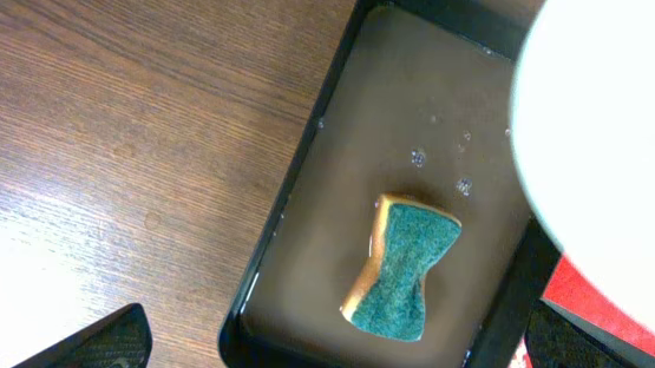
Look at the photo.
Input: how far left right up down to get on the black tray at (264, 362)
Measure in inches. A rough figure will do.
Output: Left by 2 inches, down by 6 inches
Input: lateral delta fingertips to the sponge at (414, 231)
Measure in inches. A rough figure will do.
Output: Right by 2 inches
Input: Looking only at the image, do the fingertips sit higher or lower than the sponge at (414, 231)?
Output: Lower
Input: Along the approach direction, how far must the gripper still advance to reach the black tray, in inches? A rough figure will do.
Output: Approx. 4 inches
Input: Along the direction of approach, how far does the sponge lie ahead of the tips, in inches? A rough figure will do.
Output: Approx. 6 inches
